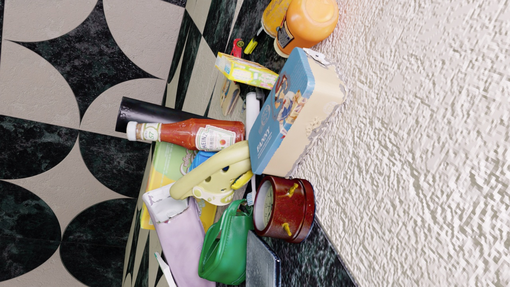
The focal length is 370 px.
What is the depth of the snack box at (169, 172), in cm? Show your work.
Edges: (154, 149), (153, 229)
Physical size ≈ 18.0 cm
Size in pixels = √((154 − 153)² + (229 − 149)²) = 80 px
Depth = focal length × physical size ÷ size in pixels = 370 × 18.0 ÷ 80 = 83.2 cm
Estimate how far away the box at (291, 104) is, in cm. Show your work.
Edges: (322, 53), (257, 174)
Physical size ≈ 18.2 cm
Size in pixels = √((322 − 257)² + (174 − 53)²) = 137 px
Depth = focal length × physical size ÷ size in pixels = 370 × 18.2 ÷ 137 = 49.2 cm
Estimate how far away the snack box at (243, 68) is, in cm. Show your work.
Edges: (215, 63), (275, 81)
Physical size ≈ 11.8 cm
Size in pixels = √((275 − 215)² + (81 − 63)²) = 63 px
Depth = focal length × physical size ÷ size in pixels = 370 × 11.8 ÷ 63 = 69.3 cm
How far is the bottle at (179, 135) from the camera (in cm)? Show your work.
Edges: (126, 134), (245, 134)
Physical size ≈ 21.2 cm
Size in pixels = 245 − 126 = 119 px
Depth = focal length × physical size ÷ size in pixels = 370 × 21.2 ÷ 119 = 65.9 cm
